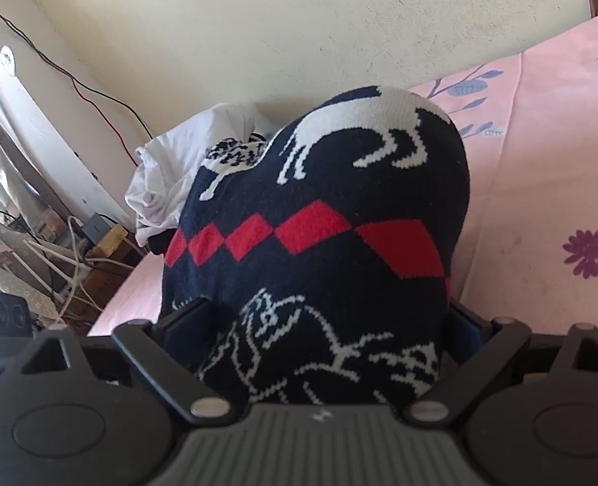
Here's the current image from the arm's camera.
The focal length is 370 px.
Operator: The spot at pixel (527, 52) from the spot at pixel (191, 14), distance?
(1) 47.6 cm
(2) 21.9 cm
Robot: 1
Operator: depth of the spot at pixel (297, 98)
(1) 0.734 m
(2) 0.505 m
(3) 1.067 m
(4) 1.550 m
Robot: 2
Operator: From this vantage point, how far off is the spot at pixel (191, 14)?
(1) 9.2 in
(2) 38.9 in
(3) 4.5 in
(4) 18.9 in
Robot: 4
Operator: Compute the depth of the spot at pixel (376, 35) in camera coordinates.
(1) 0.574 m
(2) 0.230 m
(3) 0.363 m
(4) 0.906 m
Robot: 3
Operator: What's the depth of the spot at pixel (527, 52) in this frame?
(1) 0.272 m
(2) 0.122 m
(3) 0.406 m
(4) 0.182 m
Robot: 1
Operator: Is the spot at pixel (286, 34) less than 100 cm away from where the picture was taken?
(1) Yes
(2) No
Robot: 1
